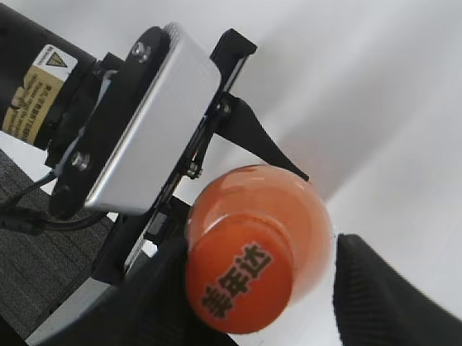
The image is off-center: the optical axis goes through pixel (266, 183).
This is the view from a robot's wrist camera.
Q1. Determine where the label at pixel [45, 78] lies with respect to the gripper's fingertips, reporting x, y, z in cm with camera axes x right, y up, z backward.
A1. (-10.1, 7.3, -6.8)

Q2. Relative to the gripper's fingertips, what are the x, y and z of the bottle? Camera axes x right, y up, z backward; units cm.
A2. (-0.1, 1.2, 1.2)

